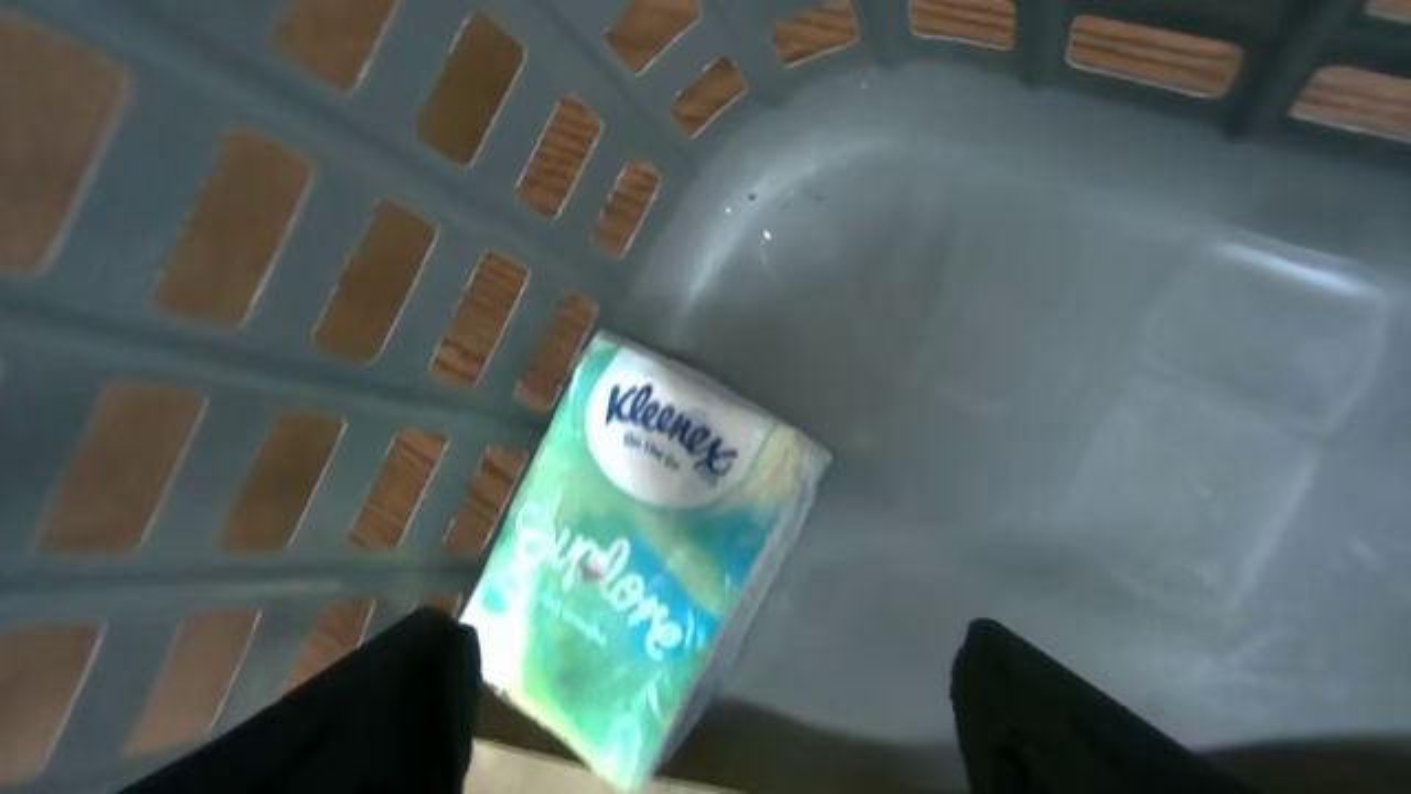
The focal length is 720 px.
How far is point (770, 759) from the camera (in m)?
0.15
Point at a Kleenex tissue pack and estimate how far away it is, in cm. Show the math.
Pixel: (651, 550)
Edges: (544, 726), (720, 387)
Span in the image = √((720 − 544)² + (726 − 387)²) = 382 px
Physical span ≈ 7.5 cm
Depth = focal length × physical span ÷ span in the image = 720 × 7.5 ÷ 382 = 14.1 cm
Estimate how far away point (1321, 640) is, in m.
0.12
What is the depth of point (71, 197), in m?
0.08
